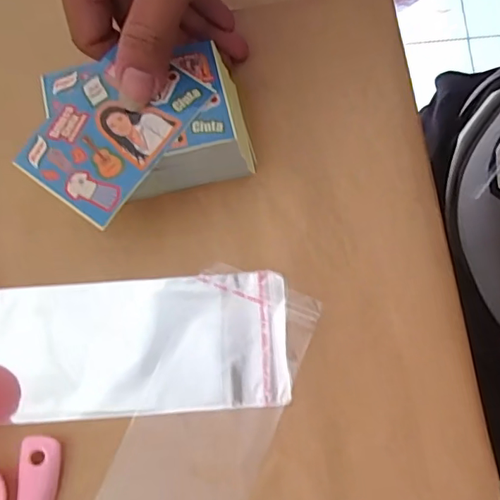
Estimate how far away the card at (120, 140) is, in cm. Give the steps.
Edge pixels: (174, 66), (61, 201)
True size ~ 8.9 cm
Apparent size = sqrt((174 - 61)**2 + (201 - 66)**2) = 176 px
Focal length ~ 480 px
Distance from the camera = focal length * true size / apparent size = 480 * 8.9 / 176 = 24.3 cm
